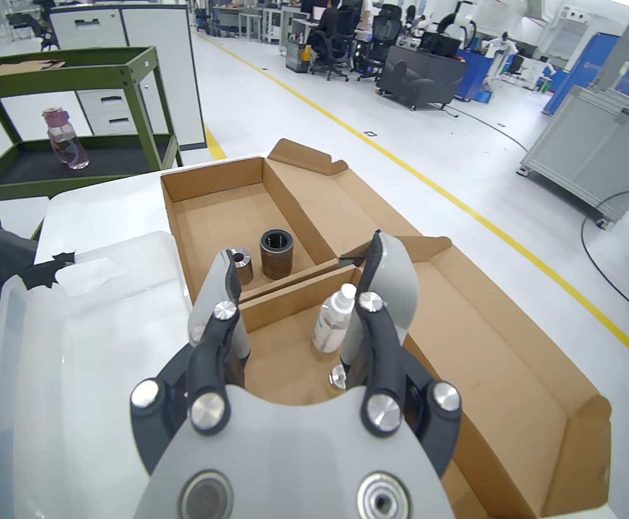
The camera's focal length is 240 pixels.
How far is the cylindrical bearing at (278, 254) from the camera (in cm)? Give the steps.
Real size ≈ 4.7 cm
Edge pixels: (261, 254), (292, 254)
Apparent size = 292 - 261 = 31 px
Distance from the camera = focal length × real size / apparent size = 240 × 4.7 / 31 = 36.4 cm
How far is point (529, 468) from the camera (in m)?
0.206
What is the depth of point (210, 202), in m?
0.506
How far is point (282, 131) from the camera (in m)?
2.204
